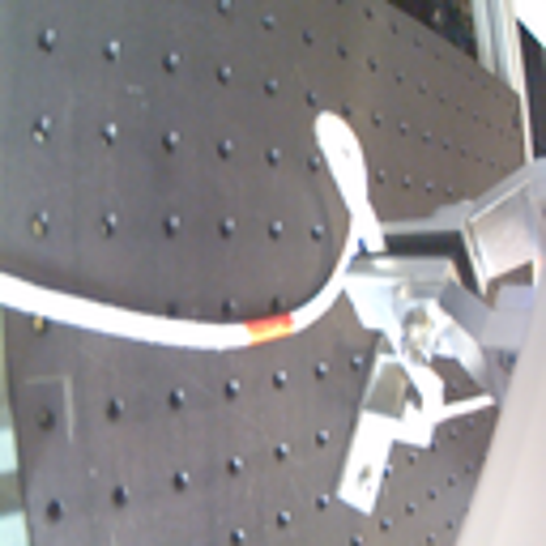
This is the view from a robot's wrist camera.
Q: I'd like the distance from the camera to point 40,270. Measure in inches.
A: around 5.4 in
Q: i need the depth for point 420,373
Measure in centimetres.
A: around 21.4 cm
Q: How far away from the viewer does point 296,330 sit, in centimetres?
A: around 20.2 cm
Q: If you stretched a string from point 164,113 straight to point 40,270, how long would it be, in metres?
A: around 0.065 m
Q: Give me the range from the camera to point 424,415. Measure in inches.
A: around 8.6 in
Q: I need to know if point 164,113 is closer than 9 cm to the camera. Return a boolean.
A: false
